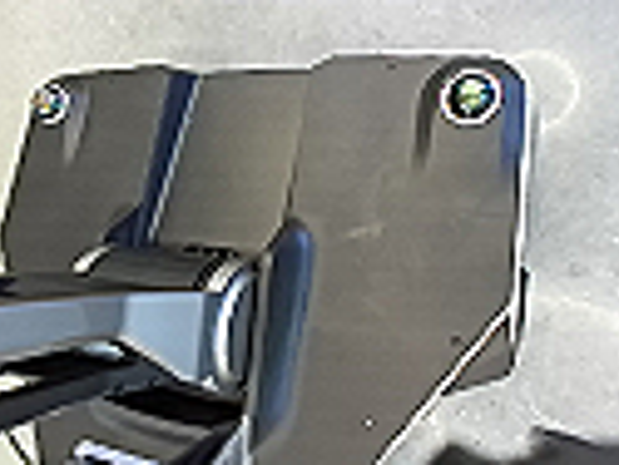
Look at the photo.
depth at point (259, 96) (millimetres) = 568
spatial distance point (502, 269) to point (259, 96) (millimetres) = 358
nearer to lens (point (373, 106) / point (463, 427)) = point (373, 106)
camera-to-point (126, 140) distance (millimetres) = 570
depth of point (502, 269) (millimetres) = 390
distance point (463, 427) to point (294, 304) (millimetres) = 406
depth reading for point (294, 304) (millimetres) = 429
